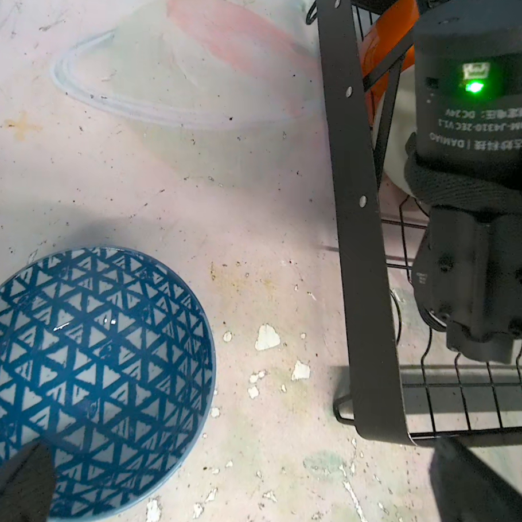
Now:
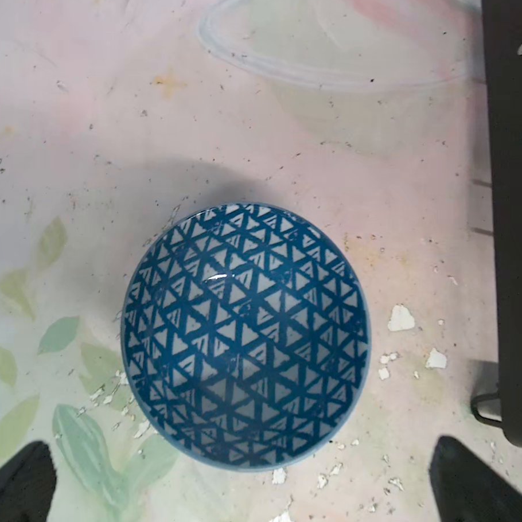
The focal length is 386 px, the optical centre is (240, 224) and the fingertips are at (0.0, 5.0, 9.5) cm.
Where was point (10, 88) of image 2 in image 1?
out of view
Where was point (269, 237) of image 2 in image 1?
[122, 277]
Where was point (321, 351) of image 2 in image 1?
[179, 382]
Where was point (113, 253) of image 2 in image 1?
out of view
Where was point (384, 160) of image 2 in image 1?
[245, 191]
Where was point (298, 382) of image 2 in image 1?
[158, 417]
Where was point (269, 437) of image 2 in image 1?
[121, 480]
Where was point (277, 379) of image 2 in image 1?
[139, 417]
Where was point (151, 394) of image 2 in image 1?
out of view
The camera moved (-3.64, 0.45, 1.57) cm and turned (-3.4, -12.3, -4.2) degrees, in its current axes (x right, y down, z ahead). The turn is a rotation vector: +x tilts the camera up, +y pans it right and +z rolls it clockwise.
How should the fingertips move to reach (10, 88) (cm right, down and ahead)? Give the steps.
In image 1: out of view, so can't triangulate
Depth by eye ~ 26.3 cm
Right of the camera ~ -15.7 cm
Down from the camera ~ -8.7 cm
Offset = (right, down, depth) - fingertips = (-15.7, -8.7, 26.3) - (0.0, 5.0, 9.5) = (-15.7, -13.7, 16.8) cm
Between the fingers? no
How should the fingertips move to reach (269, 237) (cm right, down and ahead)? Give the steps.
In image 1: (122, 277)
Lens distortion: small
With the camera's turn undone = (122, 277) rotated by (3.4, 12.3, 4.2) degrees = (206, 247)
Shift in x = 206 - 269 = -63 px
Pixels from centre = 206 - 240 = -34 px
Depth = (focal length * move right - pixels from centre * move ahead) / shift = (386 * (-3.64) - (-34) * 1.57) / (-63) = (-1405.04 - (-53.38)) / (-63) = -1351.66 / (-63) = 21.5 cm
Right of the camera = (x - centre x) * depth / focal length = (269 - 240) * 21.5 / 386 = 1.6 cm
Down from the camera = (y - centre y) * depth / focal length = (237 - 224) * 21.5 / 386 = 0.7 cm
Offset = (right, down, depth) - fingertips = (1.6, 0.7, 21.5) - (0.0, 5.0, 9.5) = (1.6, -4.3, 12.0) cm
Between the fingers? no
